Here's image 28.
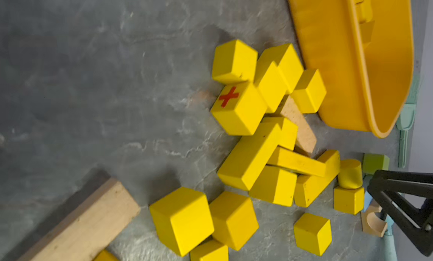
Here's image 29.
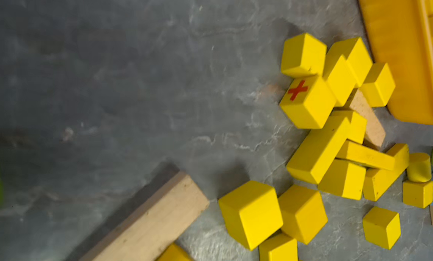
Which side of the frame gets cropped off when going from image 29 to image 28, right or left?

left

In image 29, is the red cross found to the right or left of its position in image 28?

right

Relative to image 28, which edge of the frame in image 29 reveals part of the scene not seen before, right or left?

left

